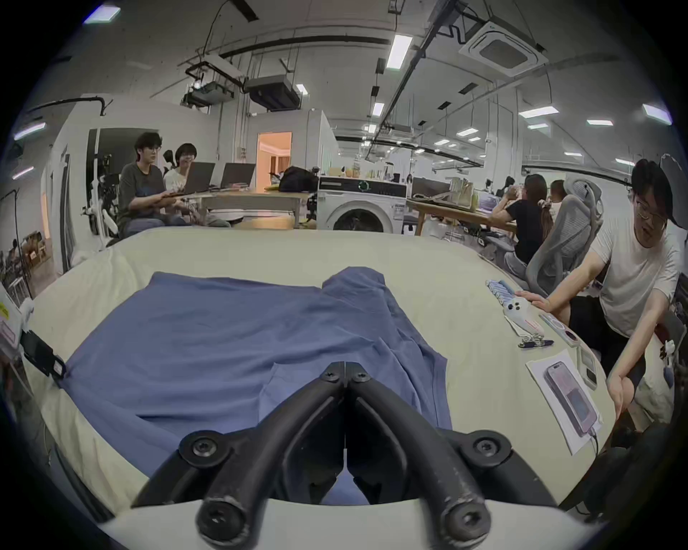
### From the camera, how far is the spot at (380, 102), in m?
4.70 meters

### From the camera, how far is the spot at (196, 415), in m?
0.15 meters

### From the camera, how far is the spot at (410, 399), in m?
0.21 meters

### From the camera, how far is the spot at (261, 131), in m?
4.82 meters

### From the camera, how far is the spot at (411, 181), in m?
1.48 meters

